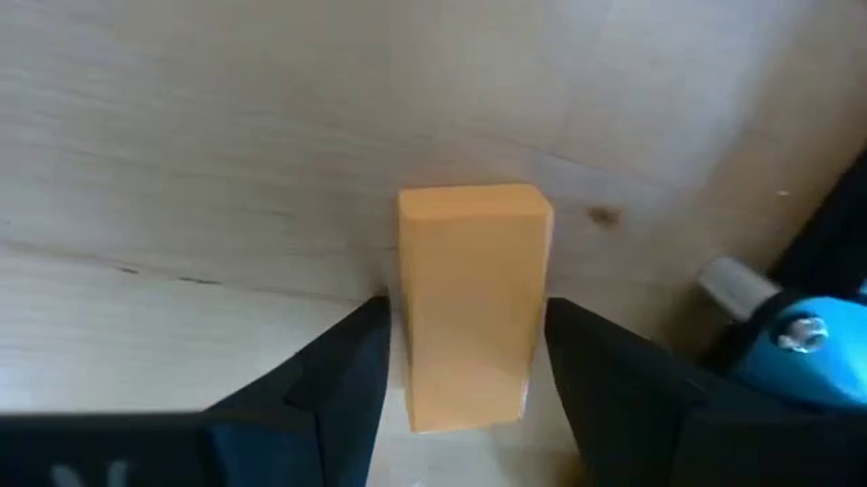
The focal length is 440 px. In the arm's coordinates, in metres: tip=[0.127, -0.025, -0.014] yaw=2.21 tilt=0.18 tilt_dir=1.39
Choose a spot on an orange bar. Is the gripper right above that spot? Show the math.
Orange bar: at (472, 305)
Spot straight below the gripper: (473, 316)
Gap right in the image ~ -0.004 m
Gap up in the image ~ 0.012 m
Image right, in the arm's axes = (cos(yaw), sin(yaw)) = (cos(2.21), sin(2.21)) = (-0.597, 0.803)
Image up, in the arm's axes = (-sin(yaw), cos(yaw)) = (-0.803, -0.597)
Move = gap right * image right + gap up * image up = -0.004 * (-0.597, 0.803) + 0.012 * (-0.803, -0.597) = (-0.007, -0.010) m
Target = tip + move = (0.127, -0.025) + (-0.007, -0.010) = (0.120, -0.035) m
Length of the move = sqrt((-0.007)**2 + (-0.010)**2) = 0.012 m
Lined up (within 0.02 m)? 0.012 < 0.02, so yes
